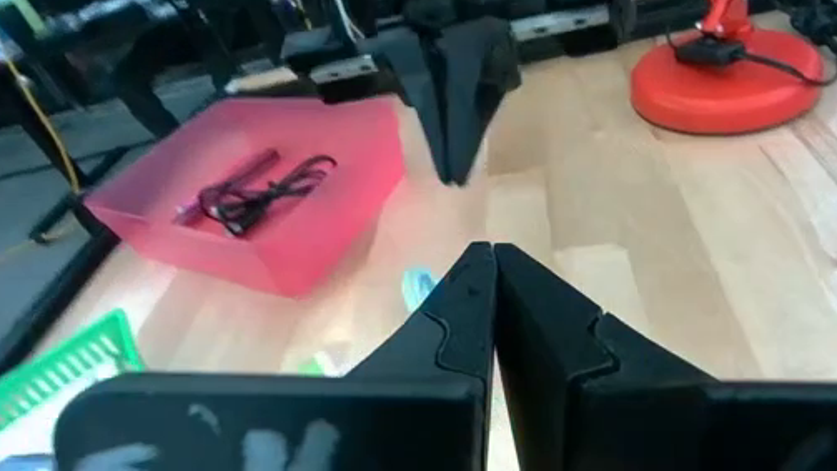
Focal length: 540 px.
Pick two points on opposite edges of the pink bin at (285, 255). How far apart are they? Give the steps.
Actual span ~ 27.9 cm
Edge pixels: (89, 198), (385, 198)
Span in the image = 385 - 89 = 296 px
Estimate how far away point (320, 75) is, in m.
0.32
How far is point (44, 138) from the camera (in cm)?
251.9
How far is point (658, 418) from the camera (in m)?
0.04
